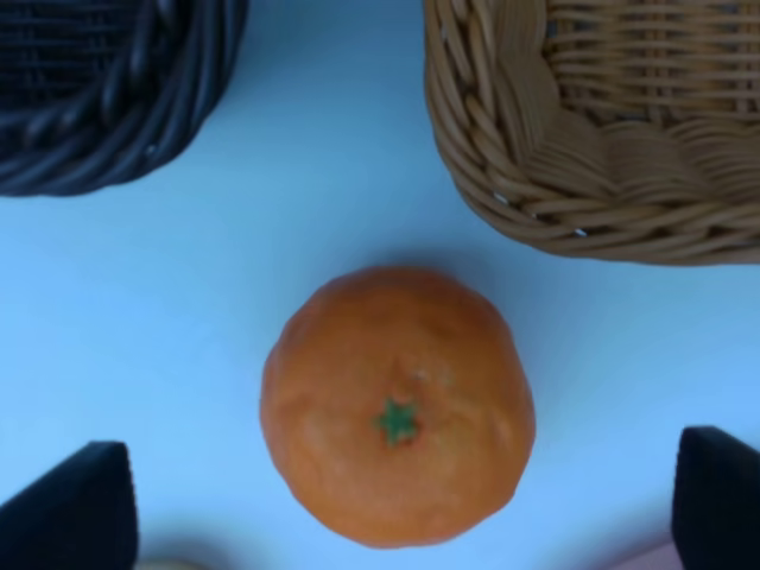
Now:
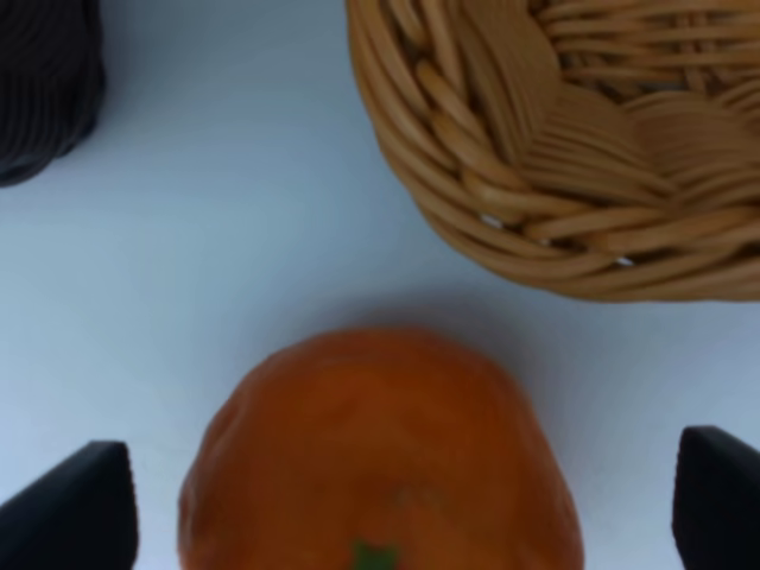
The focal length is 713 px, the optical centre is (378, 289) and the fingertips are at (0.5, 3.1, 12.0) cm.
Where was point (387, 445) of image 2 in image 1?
[413, 339]
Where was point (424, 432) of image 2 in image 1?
[439, 335]
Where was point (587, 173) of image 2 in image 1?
[566, 175]
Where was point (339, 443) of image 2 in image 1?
[380, 335]
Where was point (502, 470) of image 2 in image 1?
[487, 366]
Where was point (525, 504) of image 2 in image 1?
[499, 388]
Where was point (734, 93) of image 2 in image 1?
[681, 127]
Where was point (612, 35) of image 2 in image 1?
[600, 76]
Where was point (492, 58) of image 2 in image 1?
[514, 95]
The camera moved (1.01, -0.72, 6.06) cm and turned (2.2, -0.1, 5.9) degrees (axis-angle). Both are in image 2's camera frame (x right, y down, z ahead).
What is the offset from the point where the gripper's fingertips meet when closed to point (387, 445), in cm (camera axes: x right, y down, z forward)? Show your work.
In image 1: (413, 339)
Lens distortion: small
Corrected for the turn = (413, 339) rotated by (-2.2, 0.1, -5.9) degrees = (421, 363)
Shift in y = 363 - 445 = -82 px
Pixels from centre = 363 - 289 = 74 px
Depth = (focal length × move down - pixels from centre × move ahead) / shift = (713 × (-0.72) - 74 × 6.06) / (-82) = (-513.36 - 448.44) / (-82) = -961.8 / (-82) = 11.7 cm
Right of the camera = (x - centre x) × depth / focal length = (387 - 378) × 11.7 / 713 = 0.1 cm
Down from the camera = (y - centre y) × depth / focal length = (445 - 289) × 11.7 / 713 = 2.6 cm
Offset = (right, down, depth) - fingertips = (0.1, 2.6, 11.7) - (0.5, 3.1, 12.0) = (-0.4, -0.5, -0.3) cm
Between the fingers? yes
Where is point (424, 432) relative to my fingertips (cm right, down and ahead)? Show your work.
In image 1: (439, 335)
Lens distortion: small
Corrected for the turn = (439, 335) rotated by (-2.2, 0.1, -5.9) degrees = (446, 356)
Shift in y = 356 - 432 = -76 px
Pixels from centre = 356 - 289 = 67 px
Depth = (focal length × move down - pixels from centre × move ahead) / shift = (713 × (-0.72) - 67 × 6.06) / (-76) = (-513.36 - 406.02) / (-76) = -919.38 / (-76) = 12.1 cm
Right of the camera = (x - centre x) × depth / focal length = (424 - 378) × 12.1 / 713 = 0.8 cm
Down from the camera = (y - centre y) × depth / focal length = (432 - 289) × 12.1 / 713 = 2.4 cm
Offset = (right, down, depth) - fingertips = (0.8, 2.4, 12.1) - (0.5, 3.1, 12.0) = (0.3, -0.7, 0.1) cm
Between the fingers? yes
